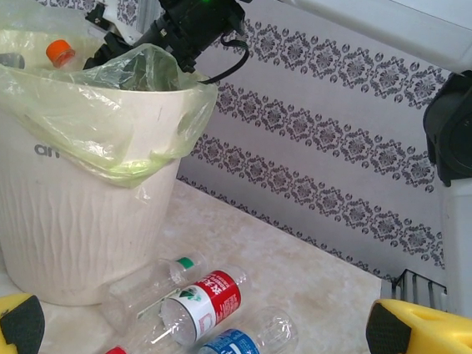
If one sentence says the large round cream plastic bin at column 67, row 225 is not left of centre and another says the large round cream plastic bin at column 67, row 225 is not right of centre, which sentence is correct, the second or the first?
the second

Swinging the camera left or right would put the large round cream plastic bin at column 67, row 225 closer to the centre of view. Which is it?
left

